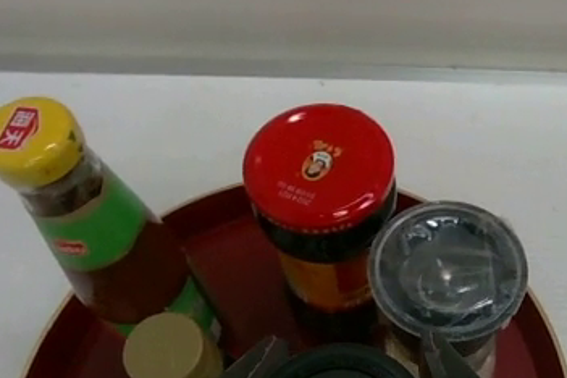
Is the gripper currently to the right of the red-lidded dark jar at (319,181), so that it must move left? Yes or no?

yes

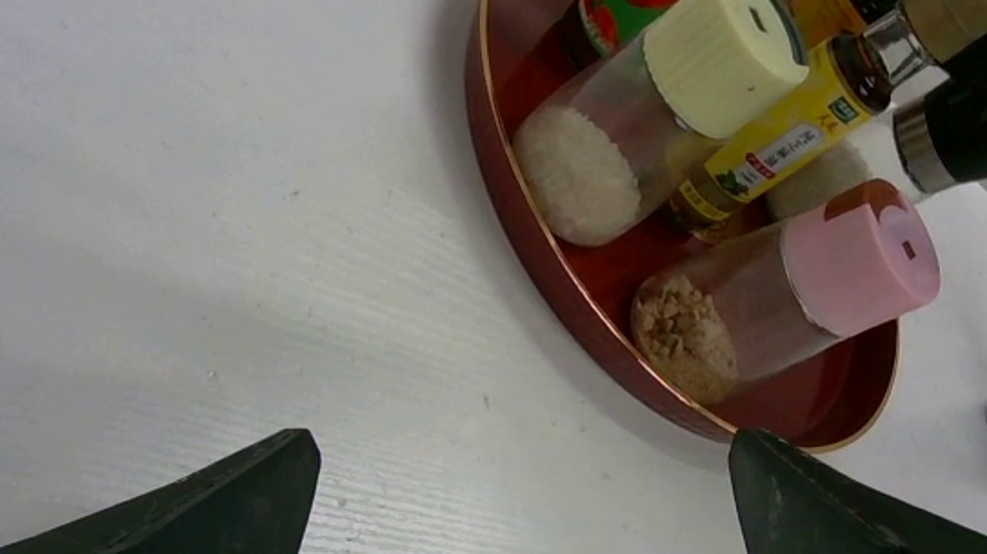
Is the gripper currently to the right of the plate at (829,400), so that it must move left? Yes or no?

no

